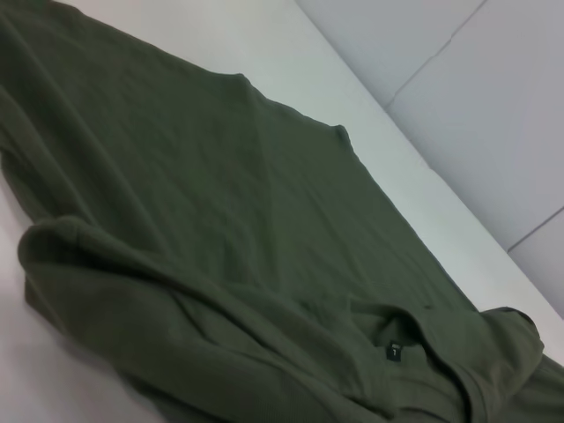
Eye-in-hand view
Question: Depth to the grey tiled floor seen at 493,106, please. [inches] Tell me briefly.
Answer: Looks like 40.0 inches.

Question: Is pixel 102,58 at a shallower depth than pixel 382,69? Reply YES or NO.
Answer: YES

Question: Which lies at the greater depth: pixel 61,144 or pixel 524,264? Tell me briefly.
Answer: Pixel 524,264 is further away.

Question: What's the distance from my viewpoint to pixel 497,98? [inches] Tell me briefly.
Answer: Approximately 39.9 inches.

